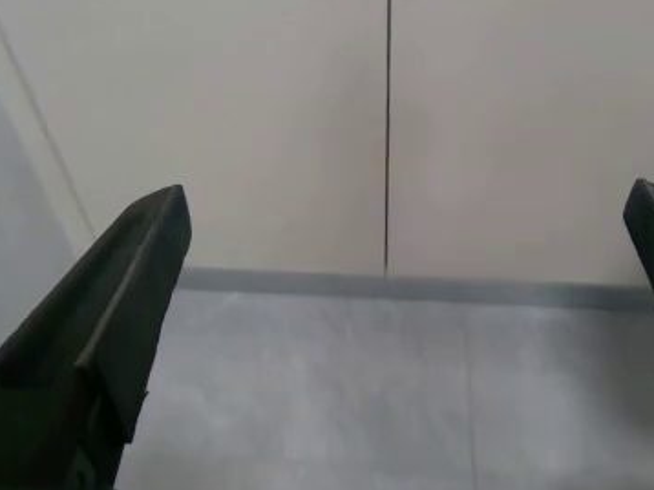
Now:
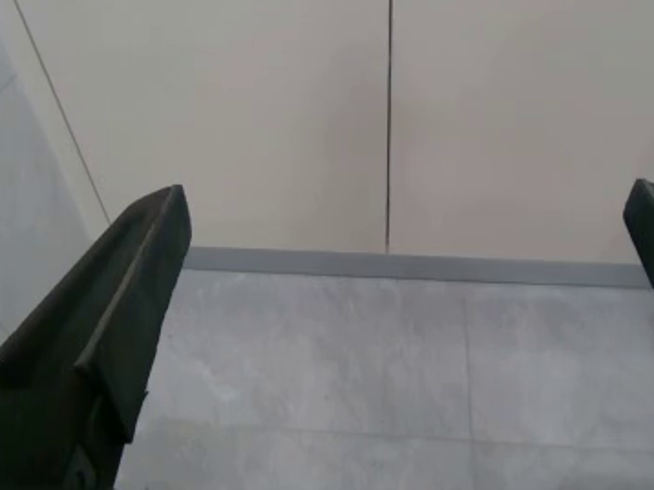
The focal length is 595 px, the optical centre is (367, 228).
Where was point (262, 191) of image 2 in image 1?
[255, 211]
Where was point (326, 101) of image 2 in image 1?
[321, 120]
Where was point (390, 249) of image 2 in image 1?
[388, 270]
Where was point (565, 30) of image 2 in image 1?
[572, 48]
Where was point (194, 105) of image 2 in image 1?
[184, 124]
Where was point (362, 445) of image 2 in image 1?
[360, 476]
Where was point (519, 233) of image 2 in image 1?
[522, 254]
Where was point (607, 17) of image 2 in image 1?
[616, 35]
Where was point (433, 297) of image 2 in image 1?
[433, 318]
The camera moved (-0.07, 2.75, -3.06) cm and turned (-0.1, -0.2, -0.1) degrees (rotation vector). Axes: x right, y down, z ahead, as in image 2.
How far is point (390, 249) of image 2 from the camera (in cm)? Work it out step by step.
Match in image 1: (388, 270)
Lens distortion: small
Without the rotation = (388, 270) rotated by (0.1, 0.2, 0.1) degrees = (390, 269)
Shift in y = 269 - 249 = 20 px
Pixels from centre = 269 - 228 = 41 px
Depth = (focal length * move down - pixels from centre * move ahead) / shift = (595 * 2.75 - 41 * (-3.06)) / 20 = (1636.25 - (-125.46)) / 20 = 1761.71 / 20 = 88.1 cm
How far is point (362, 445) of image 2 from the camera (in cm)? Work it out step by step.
Match in image 1: (360, 476)
Lens distortion: small
Without the rotation = (360, 476) rotated by (0.1, 0.2, 0.1) degrees = (362, 475)
Shift in y = 475 - 445 = 30 px
Pixels from centre = 475 - 228 = 247 px
Depth = (focal length * move down - pixels from centre * move ahead) / shift = (595 * 2.75 - 247 * (-3.06)) / 30 = (1636.25 - (-755.82)) / 30 = 2392.07 / 30 = 79.7 cm
